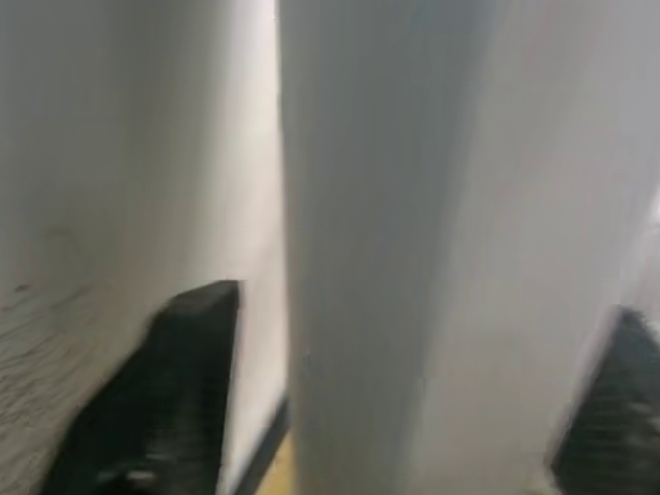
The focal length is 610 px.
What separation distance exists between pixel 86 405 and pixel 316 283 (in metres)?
0.029

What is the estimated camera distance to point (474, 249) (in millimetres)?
56

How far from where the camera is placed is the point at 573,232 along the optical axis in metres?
0.056

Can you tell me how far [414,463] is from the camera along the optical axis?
0.068 m

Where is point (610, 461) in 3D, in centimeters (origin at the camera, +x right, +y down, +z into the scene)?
(3.1, 2.4, 6.6)

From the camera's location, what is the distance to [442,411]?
0.210ft

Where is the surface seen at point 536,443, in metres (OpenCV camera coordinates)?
(0.024, 0.022, 0.069)

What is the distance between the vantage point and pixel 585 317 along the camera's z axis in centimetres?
6.1

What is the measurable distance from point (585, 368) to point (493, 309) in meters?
0.015

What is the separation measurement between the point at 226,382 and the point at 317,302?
2.2 cm

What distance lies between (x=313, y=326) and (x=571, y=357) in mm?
28

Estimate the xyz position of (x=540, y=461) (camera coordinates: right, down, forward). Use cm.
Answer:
(2.5, 2.6, 7.2)

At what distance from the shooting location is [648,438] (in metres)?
0.062

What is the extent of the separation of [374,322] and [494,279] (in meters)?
0.013

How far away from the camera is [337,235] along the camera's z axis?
63 mm

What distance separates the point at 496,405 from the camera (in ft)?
0.212

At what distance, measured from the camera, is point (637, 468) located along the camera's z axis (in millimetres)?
63
